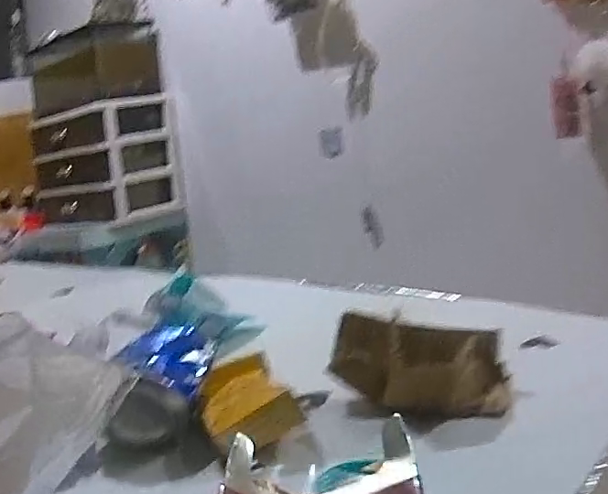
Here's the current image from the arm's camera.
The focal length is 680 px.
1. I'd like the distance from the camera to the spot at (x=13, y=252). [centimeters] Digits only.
156.8
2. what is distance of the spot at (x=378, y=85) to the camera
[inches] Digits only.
50.7
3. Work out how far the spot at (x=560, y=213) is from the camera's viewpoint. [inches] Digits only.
43.6
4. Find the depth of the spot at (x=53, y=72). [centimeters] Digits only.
161.6
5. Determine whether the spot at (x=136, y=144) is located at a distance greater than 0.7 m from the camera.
Yes.
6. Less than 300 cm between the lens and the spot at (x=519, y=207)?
Yes.
